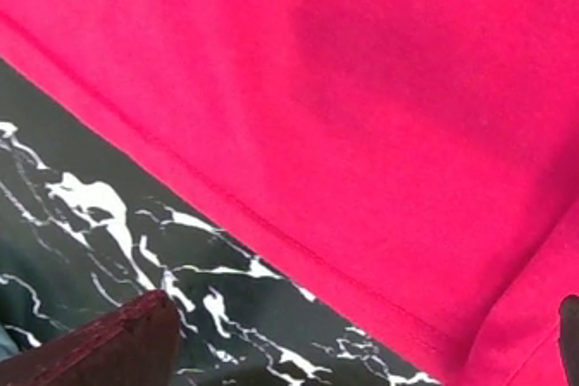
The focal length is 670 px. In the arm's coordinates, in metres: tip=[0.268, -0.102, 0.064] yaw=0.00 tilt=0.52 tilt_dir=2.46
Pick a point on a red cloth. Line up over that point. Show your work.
Red cloth: at (483, 62)
Going straight down, the gripper lands at: (446, 202)
Gap right in the image ≈ 0.007 m
Gap up in the image ≈ 0.042 m
Image right, in the arm's axes = (cos(yaw), sin(yaw)) = (cos(0.00), sin(0.00)) = (1.000, 0.000)
Image up, in the arm's axes = (-sin(yaw), cos(yaw)) = (0.000, 1.000)
Move = gap right · image right + gap up · image up = 0.007 · (1.000, 0.000) + 0.042 · (0.000, 1.000) = (0.007, 0.042) m
Goal = tip + move = (0.268, -0.102) + (0.007, 0.042) = (0.275, -0.060) m
Distance to move = √(0.007² + 0.042²) = 0.043 m
Lined up before the move (within 0.02 m)? 0.043 ≥ 0.02, so no
